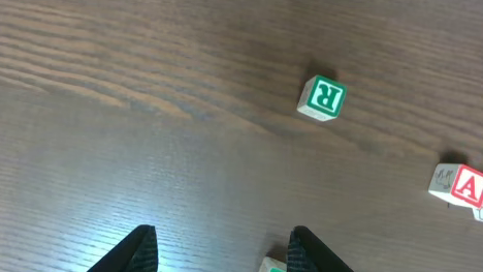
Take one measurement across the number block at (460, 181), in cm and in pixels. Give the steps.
True size: about 3.5 cm
Endpoints: (453, 202), (466, 165)
Size in pixels = sqrt((466 - 453)^2 + (202 - 165)^2) = 39 px
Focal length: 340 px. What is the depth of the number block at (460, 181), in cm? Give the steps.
Distance = focal length * true size / size in pixels = 340 * 3.5 / 39 = 30.5 cm
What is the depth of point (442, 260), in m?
0.312
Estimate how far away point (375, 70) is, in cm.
32.7
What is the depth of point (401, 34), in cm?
33.2
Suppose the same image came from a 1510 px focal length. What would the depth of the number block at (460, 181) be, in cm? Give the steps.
Distance = focal length * true size / size in pixels = 1510 * 3.5 / 39 = 135.5 cm
